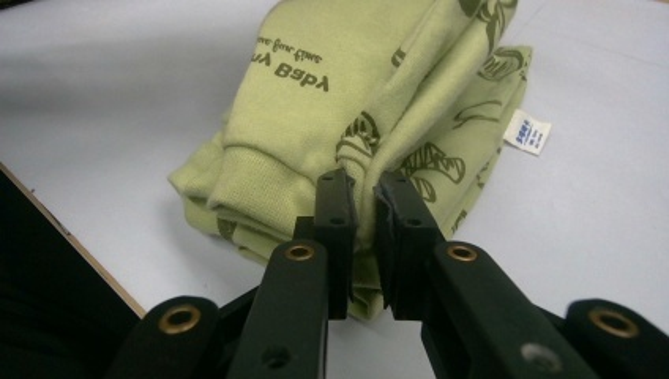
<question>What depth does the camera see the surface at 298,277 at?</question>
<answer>0.064 m.</answer>
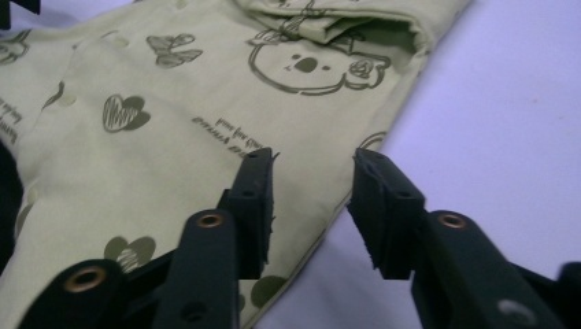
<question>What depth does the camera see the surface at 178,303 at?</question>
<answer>0.048 m.</answer>
